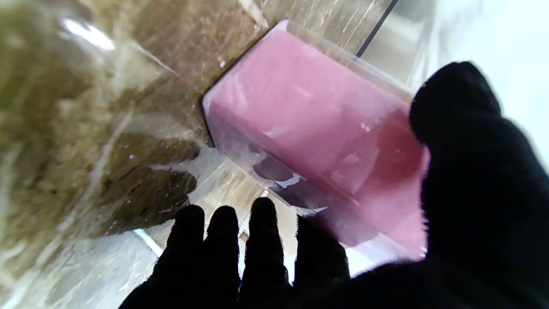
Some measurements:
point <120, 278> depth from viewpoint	0.128 m
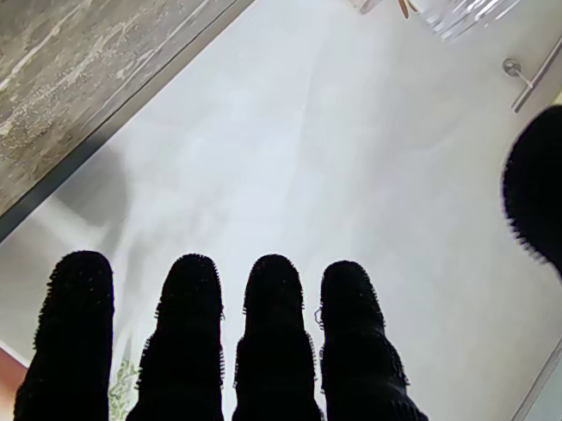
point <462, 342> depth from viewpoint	0.626 m
